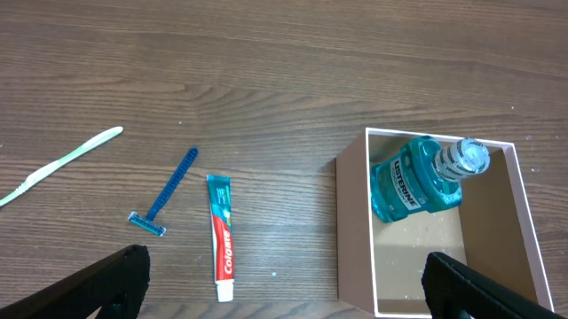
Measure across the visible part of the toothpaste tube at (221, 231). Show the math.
True size: about 14.3 cm
Endpoints: (218, 177), (225, 301)
Size in pixels = sqrt((225 - 218)^2 + (301 - 177)^2) = 124 px
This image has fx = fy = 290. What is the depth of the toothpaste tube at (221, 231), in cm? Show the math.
Distance = focal length * true size / size in pixels = 290 * 14.3 / 124 = 33.4 cm
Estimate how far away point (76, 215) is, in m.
0.332
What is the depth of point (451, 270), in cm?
8.0
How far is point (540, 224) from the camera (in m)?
0.426
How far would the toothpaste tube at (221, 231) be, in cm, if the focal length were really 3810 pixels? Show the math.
Distance = focal length * true size / size in pixels = 3810 * 14.3 / 124 = 439.4 cm
